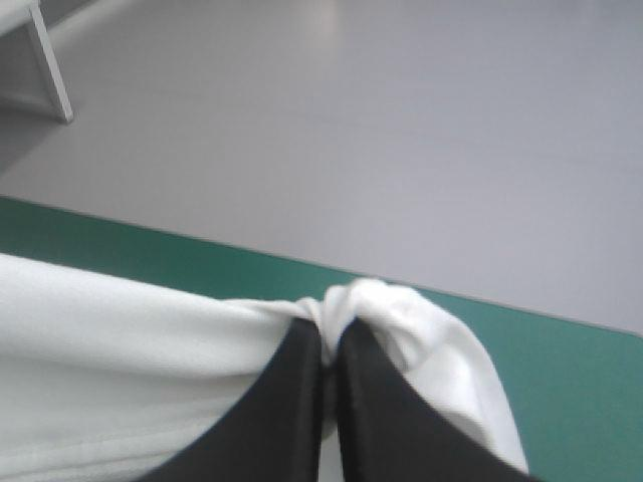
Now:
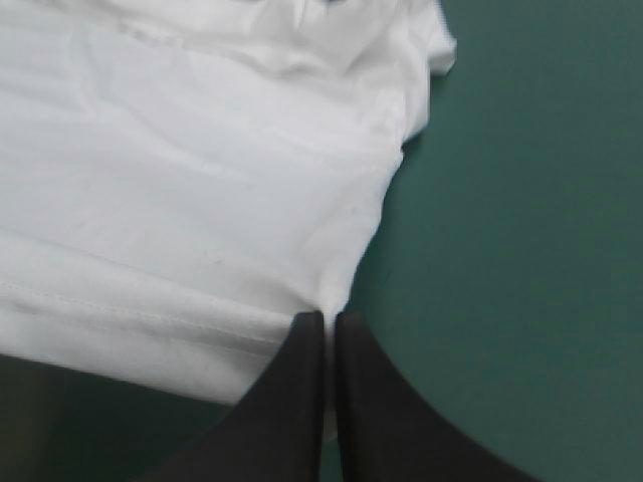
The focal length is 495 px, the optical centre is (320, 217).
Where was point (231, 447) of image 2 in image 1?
on the gripper
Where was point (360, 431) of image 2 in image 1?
on the gripper
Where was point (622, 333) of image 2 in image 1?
out of view
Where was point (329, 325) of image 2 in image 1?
on the gripper
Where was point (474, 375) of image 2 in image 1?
out of view
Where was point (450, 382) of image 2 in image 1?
out of view
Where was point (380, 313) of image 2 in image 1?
out of view
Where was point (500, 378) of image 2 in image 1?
out of view
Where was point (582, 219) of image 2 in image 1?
out of view
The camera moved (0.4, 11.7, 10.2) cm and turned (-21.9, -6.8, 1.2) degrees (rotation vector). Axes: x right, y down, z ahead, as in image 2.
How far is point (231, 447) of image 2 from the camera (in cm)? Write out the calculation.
Match in image 1: it moves with the camera, so can't triangulate
Depth ≈ 6.7 cm
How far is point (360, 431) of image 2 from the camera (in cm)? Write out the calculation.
Match in image 1: it moves with the camera, so can't triangulate
Depth ≈ 7.2 cm
